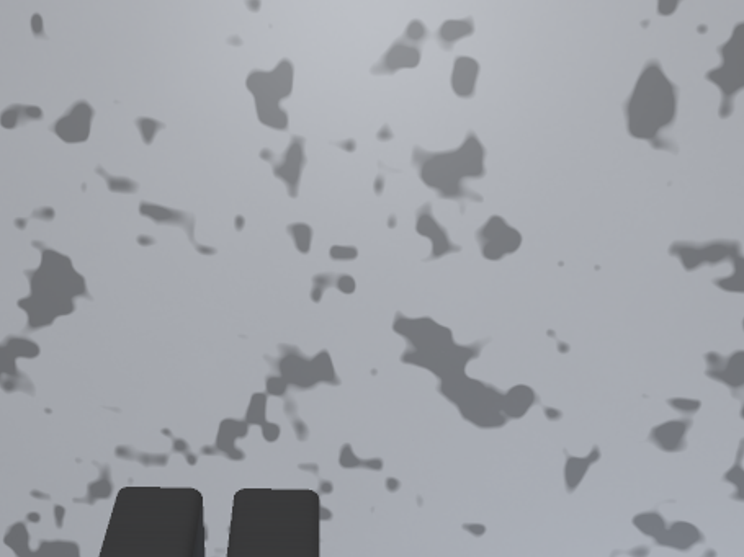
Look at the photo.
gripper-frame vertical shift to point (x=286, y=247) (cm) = up by 0.8
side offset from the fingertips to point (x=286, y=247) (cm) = right by 0.6
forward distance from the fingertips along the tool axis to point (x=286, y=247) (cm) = 6.3
